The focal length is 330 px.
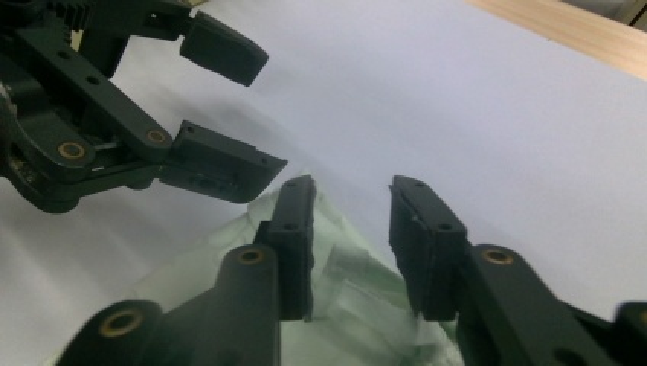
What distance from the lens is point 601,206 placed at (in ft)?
0.556

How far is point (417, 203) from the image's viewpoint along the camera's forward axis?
84mm

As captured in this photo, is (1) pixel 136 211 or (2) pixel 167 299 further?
(1) pixel 136 211

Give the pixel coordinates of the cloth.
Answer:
(183,275)

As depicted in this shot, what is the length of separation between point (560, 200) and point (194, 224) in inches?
7.48

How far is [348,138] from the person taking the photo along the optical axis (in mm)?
197

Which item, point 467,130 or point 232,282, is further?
point 467,130

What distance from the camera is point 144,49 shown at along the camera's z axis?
0.246 m

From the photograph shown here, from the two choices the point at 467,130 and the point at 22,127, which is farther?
the point at 467,130

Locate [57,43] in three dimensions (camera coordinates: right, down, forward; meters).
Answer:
(-0.081, -0.042, 0.100)

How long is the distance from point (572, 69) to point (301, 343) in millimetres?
249

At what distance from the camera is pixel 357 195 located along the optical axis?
0.175 m

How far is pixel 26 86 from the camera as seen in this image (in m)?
0.089

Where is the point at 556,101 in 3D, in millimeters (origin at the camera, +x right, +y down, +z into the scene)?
(149, -52, 210)

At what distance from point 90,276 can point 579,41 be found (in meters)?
0.382

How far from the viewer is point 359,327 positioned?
117 millimetres

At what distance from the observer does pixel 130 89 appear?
0.223 metres

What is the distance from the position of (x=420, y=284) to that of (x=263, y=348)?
4.4 cm
